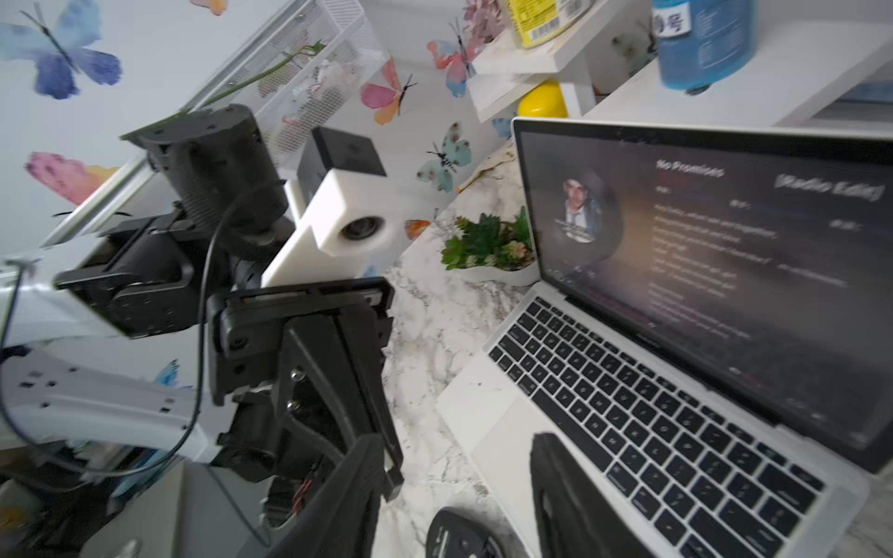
(1) Please say distance from gripper finger tip until the laptop.
Solution: 27 cm
